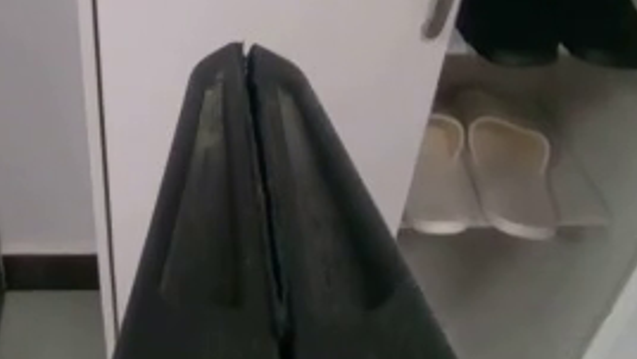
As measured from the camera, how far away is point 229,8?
0.550 meters

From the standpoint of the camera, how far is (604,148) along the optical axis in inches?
35.30

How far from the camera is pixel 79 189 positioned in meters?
1.065

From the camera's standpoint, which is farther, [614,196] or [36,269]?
[36,269]

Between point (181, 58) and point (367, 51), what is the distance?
137 mm

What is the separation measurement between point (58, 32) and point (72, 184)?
0.254 meters

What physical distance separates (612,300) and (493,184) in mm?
159

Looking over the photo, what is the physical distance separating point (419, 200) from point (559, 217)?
14.7 centimetres

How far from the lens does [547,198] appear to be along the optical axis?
0.898 metres

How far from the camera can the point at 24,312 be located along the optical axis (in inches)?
44.58

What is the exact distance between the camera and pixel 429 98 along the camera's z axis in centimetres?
64.3

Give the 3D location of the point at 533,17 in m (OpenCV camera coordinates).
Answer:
(0.183, -0.143, 0.728)

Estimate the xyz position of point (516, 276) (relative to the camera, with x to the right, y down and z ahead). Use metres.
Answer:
(0.250, 0.123, 1.118)

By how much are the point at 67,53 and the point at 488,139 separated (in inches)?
19.37

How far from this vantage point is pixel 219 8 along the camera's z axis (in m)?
0.548

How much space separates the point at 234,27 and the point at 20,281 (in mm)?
761

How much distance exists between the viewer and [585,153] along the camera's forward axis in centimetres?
93.8

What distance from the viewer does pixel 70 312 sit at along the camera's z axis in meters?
1.149

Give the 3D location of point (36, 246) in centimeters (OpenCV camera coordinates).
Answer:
(-41.4, 9.9, 113.4)
